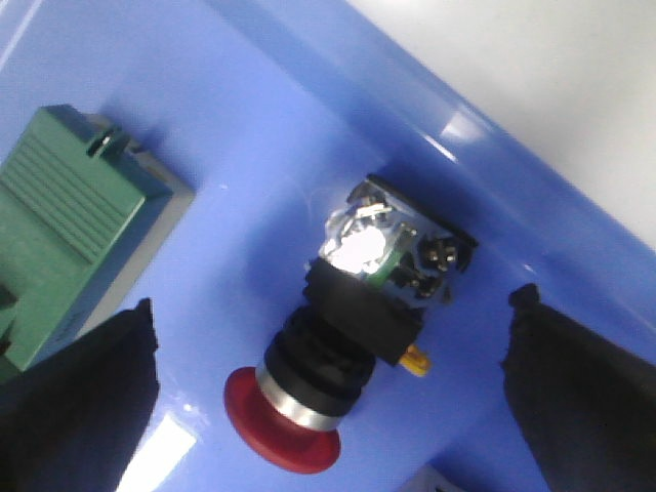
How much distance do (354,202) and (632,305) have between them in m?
0.07

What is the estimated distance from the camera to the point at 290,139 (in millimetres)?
164

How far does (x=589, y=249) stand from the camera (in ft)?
0.40

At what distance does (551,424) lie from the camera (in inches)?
3.50

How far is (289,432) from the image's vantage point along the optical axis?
0.14 meters

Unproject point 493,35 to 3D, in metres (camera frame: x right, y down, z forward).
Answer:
(0.049, -0.056, 0.151)

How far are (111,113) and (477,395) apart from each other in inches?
6.07

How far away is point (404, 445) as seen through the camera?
16.6 centimetres

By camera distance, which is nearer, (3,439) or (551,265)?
(3,439)

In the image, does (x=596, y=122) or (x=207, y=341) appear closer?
(x=596, y=122)

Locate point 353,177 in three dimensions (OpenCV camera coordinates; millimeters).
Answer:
(8, -15, 160)

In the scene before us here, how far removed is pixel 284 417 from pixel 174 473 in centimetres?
7.6

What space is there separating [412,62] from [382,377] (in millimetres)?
99

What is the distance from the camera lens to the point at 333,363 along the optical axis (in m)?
0.14

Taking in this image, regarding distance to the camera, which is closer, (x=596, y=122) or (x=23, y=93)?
(x=596, y=122)

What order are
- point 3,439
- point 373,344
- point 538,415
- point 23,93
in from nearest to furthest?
point 3,439, point 538,415, point 373,344, point 23,93

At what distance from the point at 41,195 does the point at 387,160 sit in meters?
0.10

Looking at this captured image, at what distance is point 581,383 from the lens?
0.267 ft

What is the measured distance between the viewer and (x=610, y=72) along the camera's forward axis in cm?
14.6

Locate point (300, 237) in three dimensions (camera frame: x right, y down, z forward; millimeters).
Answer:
(-9, 5, 167)

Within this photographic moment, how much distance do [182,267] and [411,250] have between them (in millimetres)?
87

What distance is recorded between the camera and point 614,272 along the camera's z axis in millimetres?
122

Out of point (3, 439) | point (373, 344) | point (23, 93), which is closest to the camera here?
point (3, 439)
